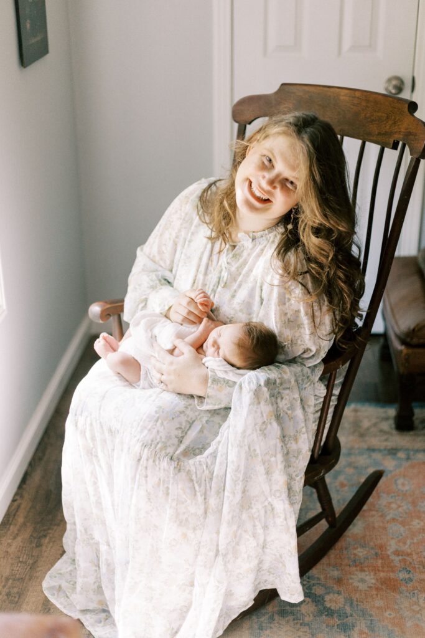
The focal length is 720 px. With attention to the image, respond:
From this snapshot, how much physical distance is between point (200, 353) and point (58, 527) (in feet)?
2.56

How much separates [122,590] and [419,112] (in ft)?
7.18

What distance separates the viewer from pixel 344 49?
2.91 metres

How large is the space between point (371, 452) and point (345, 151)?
4.19 ft

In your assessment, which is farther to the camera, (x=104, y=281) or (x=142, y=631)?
(x=104, y=281)

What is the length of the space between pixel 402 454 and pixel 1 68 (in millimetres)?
1843

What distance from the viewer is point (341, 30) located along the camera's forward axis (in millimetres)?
2883

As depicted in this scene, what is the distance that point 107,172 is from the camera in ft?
10.3

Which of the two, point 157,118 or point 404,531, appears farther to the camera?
point 157,118

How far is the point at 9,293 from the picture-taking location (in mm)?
2266

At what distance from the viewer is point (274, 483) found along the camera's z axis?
168 cm

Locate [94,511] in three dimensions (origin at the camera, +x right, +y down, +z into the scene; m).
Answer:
(-0.30, 0.49, 1.83)

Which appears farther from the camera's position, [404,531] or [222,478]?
[404,531]

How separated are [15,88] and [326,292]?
123 centimetres

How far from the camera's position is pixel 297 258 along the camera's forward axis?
181 cm

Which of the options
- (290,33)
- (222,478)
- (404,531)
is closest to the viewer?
(222,478)

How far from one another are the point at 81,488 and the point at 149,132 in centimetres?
174

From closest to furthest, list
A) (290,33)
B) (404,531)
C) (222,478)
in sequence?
(222,478) → (404,531) → (290,33)

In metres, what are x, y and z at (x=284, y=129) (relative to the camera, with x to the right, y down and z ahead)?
(0.18, -0.48, 1.81)

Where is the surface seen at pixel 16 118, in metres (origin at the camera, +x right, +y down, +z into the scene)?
(-0.63, -0.65, 2.30)

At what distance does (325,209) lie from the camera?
179 centimetres

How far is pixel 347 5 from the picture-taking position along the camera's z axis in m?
2.84

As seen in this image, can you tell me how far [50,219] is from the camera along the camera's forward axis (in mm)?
2729
